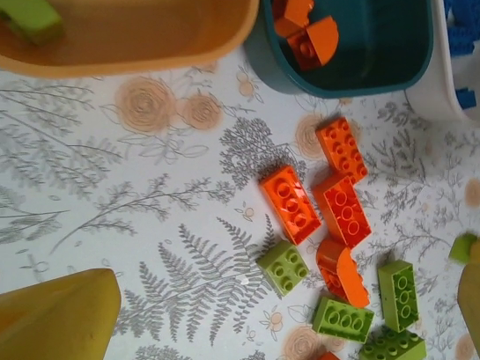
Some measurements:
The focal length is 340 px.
Question: In this frame, does nudging the gripper right put more distance between it and the lime green studded plastic brick at pixel (343, 320)?
Answer: no

Question: which way does the orange brick at pixel (284, 190) move in the image to get to the lime green studded plastic brick at pixel (343, 320), up or down?
Answer: down

